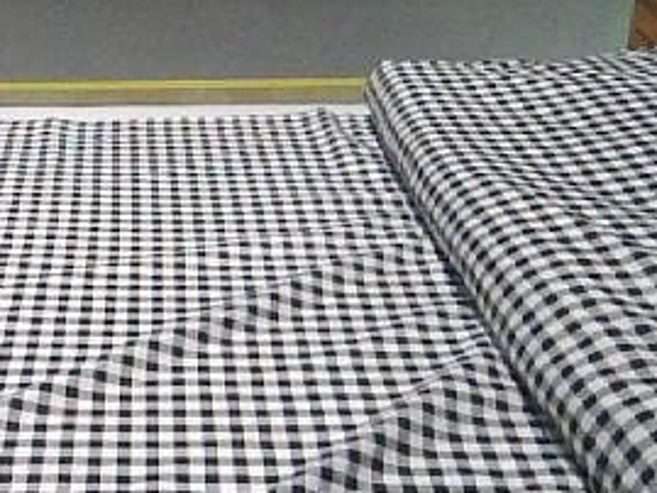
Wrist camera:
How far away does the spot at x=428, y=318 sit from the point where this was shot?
103.9 cm
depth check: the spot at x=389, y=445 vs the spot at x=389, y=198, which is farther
The spot at x=389, y=198
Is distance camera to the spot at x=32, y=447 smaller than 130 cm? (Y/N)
Y
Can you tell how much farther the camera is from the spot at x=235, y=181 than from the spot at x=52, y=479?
47.0 cm
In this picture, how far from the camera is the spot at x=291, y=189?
128.0 cm
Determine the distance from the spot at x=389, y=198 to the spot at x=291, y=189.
10.2 cm
